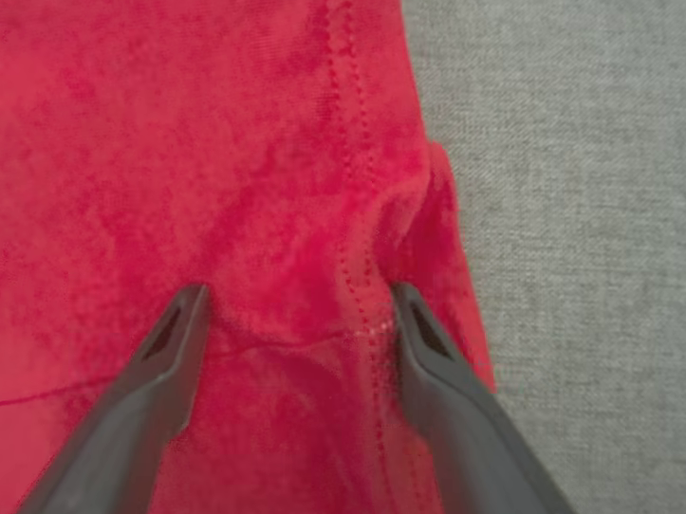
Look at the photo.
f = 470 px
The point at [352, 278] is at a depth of 3.7 inches.
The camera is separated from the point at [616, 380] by 3.9 inches.
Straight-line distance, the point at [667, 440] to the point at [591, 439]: 0.6 inches.
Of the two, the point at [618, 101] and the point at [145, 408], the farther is the point at [618, 101].
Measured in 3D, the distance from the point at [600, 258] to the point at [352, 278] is 2.2 inches.
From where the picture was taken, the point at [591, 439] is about 3.8 inches away.
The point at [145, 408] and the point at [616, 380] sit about 3.7 inches from each other.
